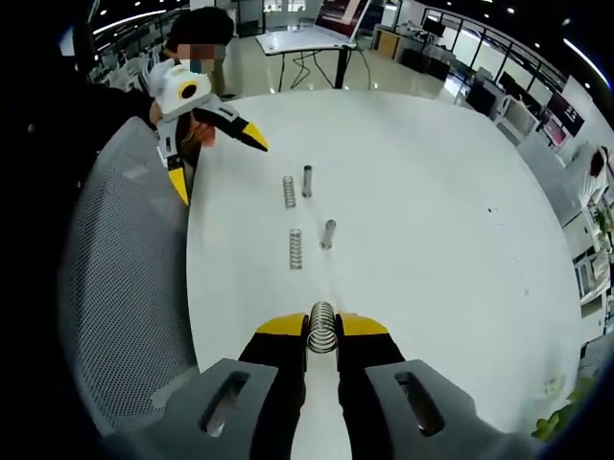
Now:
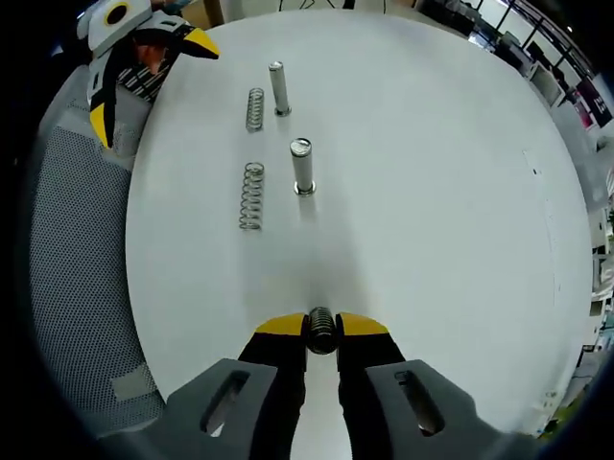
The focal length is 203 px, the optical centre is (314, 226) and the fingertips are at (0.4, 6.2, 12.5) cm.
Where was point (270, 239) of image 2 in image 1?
[306, 279]
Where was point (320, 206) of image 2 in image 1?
[336, 255]
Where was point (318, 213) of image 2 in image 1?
[337, 261]
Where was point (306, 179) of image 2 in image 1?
[328, 239]
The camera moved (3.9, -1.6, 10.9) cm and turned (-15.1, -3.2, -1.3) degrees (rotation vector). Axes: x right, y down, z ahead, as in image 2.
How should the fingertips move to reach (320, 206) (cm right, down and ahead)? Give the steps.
In image 1: (336, 255)
Lens distortion: small
Without the rotation = (336, 255) rotated by (15.1, 3.2, 1.3) degrees = (347, 202)
Disparity in x = 347 − 320 = 27 px
Pixels from centre = 347 − 314 = 33 px
Depth = (focal length × move right − pixels from centre × move ahead) / disparity = (203 × 3.9 − 33 × 10.9) / 27 = (791.7 − 359.7) / 27 = 432 / 27 = 16.0 cm
Right of the camera = (x − centre x) × depth / focal length = (320 − 314) × 16.0 / 203 = 0.5 cm
Down from the camera = (y − centre y) × depth / focal length = (206 − 226) × 16.0 / 203 = -1.6 cm
Offset = (right, down, depth) − fingertips = (0.5, -1.6, 16.0) − (0.4, 6.2, 12.5) = (0.1, -7.8, 3.5) cm
Between the fingers? no
